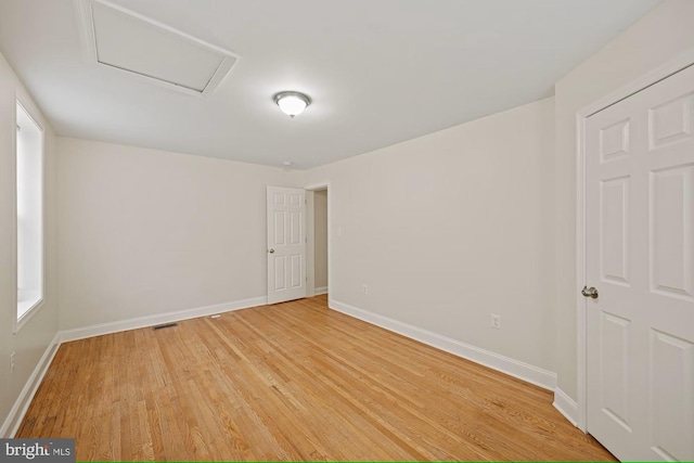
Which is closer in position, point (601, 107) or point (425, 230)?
point (601, 107)

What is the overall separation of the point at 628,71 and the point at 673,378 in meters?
1.62

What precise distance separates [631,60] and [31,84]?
3993 millimetres

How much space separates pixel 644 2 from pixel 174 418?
367 centimetres

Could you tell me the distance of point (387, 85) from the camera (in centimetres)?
217

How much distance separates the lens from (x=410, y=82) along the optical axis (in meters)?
2.13

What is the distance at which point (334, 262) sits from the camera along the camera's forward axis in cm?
479

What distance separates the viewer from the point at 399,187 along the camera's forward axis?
3656mm

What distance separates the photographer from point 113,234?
12.1ft

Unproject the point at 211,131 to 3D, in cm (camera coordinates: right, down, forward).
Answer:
(-154, -114, 320)

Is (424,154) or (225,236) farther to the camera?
(225,236)

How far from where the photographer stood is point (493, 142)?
271 cm

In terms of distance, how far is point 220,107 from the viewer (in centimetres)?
255

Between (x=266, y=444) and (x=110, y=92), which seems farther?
(x=110, y=92)

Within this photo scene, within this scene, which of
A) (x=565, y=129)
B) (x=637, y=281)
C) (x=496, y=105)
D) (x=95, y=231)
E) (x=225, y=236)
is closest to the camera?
(x=637, y=281)

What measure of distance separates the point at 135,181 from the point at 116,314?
179 centimetres

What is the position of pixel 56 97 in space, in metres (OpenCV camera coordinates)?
(-2.42, -1.12, 2.34)

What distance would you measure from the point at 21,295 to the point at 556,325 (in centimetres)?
471

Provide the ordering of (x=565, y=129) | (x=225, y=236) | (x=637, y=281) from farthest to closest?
(x=225, y=236) → (x=565, y=129) → (x=637, y=281)

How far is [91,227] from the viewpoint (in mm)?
3555

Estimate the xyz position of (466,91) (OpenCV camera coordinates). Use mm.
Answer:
(964, -1126, 2258)

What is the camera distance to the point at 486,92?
89.4 inches

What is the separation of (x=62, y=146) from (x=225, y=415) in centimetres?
373
